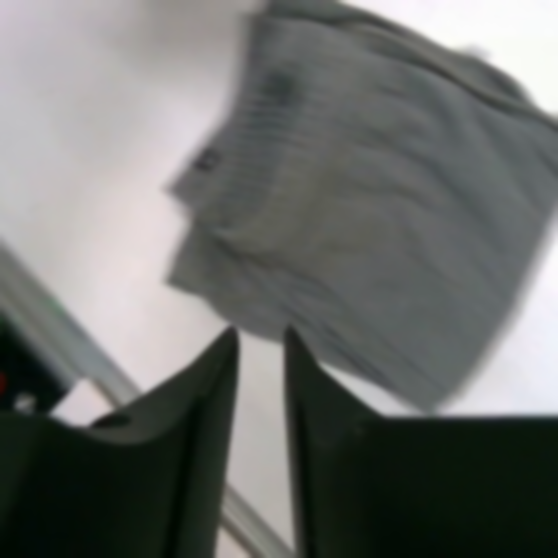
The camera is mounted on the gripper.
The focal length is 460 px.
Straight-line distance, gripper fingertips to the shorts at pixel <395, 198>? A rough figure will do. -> 21 cm
